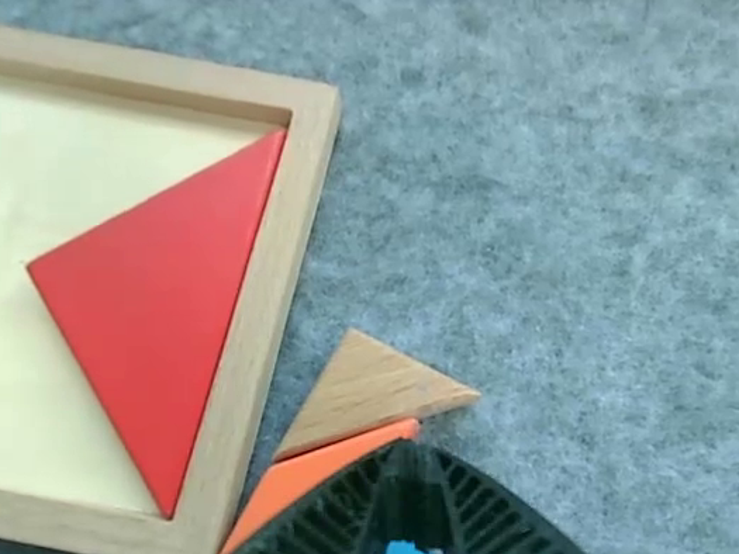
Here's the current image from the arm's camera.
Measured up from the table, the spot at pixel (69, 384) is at 0.000 metres.
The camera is 0.150 metres above the table.
